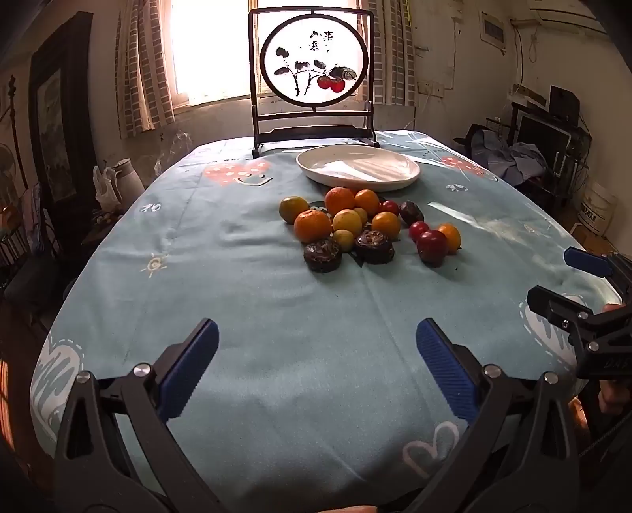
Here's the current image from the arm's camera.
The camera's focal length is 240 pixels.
What distance is the empty white plate seen at (x=358, y=168) from the camera at? I need it in millimetres. No need to be exact.
=> Approximately 504 millimeters.
Need the camera-distance difference: the white pitcher seen at (x=126, y=178) minus the spot at (x=276, y=405). I need it in millimetres. No need to be exact.
=> Approximately 638 millimeters.
Give the depth of the painted round panel seen at (x=314, y=65) relative to the camera. I need it in millimetres. No need to be exact.
=> Approximately 534 millimeters.
So how far away from us is the spot at (x=204, y=104) in this picture? I need it in millimetres. No need to be exact.
=> Approximately 1024 millimeters.
